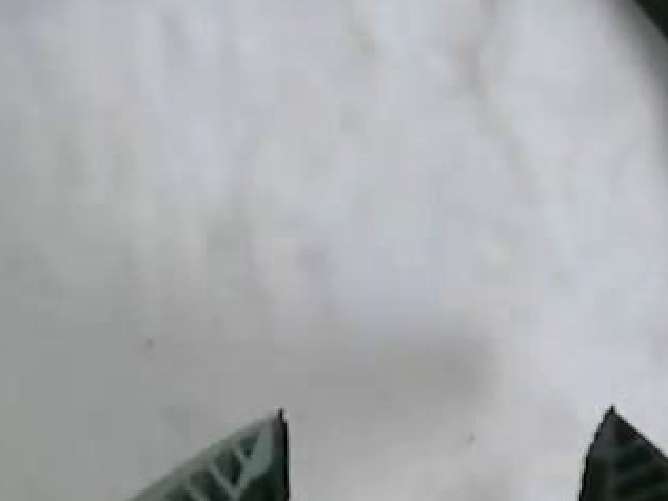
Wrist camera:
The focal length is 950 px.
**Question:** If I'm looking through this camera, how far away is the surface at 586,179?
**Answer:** The z-distance from the camera to the surface at 586,179 is 13.5 centimetres.

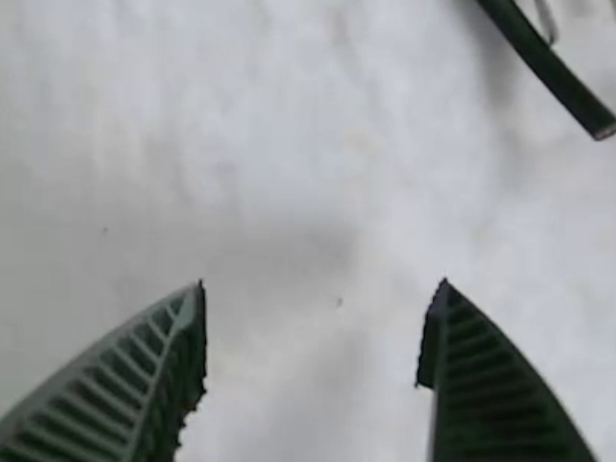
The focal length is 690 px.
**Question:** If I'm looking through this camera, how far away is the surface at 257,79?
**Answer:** The z-distance from the camera to the surface at 257,79 is 13.8 centimetres.

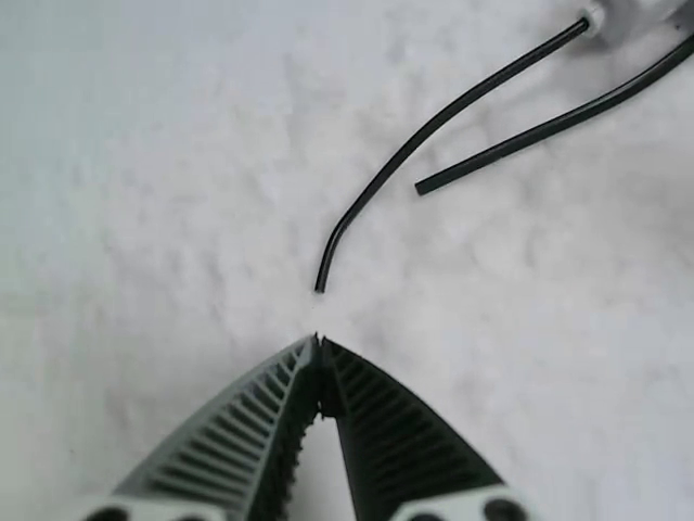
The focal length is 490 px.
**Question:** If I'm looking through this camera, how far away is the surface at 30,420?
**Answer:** The z-distance from the camera to the surface at 30,420 is 17.7 centimetres.

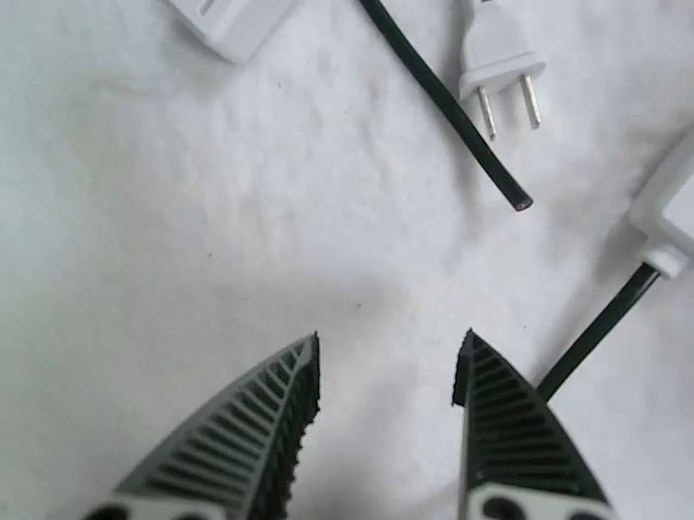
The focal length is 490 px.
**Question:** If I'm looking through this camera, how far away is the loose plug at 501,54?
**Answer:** The z-distance from the camera to the loose plug at 501,54 is 13.2 centimetres.

